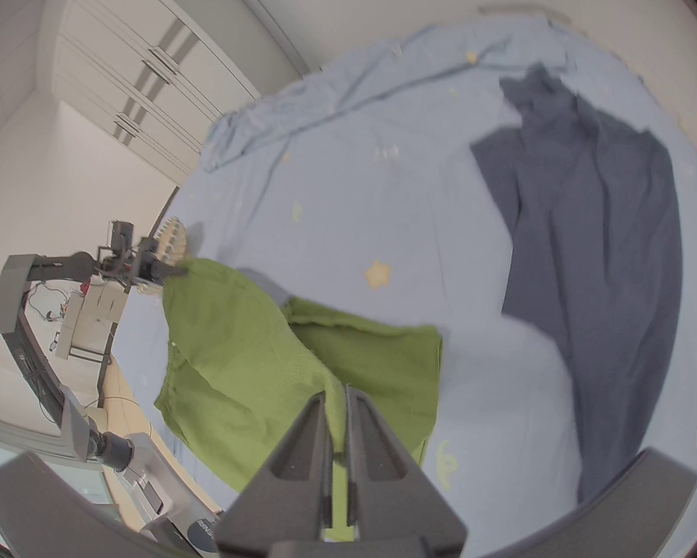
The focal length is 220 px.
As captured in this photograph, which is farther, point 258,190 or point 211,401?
point 258,190

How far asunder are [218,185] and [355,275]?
700 millimetres

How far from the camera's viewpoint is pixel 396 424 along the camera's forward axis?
0.681 ft

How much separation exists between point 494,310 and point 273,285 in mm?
326

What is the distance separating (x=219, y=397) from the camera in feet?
1.005

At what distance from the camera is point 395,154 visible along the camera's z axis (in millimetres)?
369

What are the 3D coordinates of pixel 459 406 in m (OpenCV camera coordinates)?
(0.114, 0.128, 0.197)

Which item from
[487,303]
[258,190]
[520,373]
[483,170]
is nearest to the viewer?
[520,373]

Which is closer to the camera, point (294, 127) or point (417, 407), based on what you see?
point (417, 407)

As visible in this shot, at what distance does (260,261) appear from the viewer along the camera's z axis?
1.348ft

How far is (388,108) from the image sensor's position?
436 mm

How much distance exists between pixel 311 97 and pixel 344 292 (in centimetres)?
61.2

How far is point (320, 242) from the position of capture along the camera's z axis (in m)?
0.362

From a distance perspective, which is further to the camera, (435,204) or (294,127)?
(294,127)

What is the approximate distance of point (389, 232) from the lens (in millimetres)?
313

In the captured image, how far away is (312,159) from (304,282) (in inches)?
12.33

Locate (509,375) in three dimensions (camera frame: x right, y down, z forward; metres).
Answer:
(0.163, 0.096, 0.188)

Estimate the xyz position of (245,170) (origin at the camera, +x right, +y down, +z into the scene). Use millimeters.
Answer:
(-326, -350, 631)

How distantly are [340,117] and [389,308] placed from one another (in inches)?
20.47

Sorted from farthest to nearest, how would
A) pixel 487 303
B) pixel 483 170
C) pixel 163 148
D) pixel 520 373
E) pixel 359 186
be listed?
pixel 163 148, pixel 359 186, pixel 483 170, pixel 487 303, pixel 520 373

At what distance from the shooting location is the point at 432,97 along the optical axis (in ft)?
1.283

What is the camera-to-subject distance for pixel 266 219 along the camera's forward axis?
45.9 centimetres

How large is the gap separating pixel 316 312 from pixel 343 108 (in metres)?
0.529
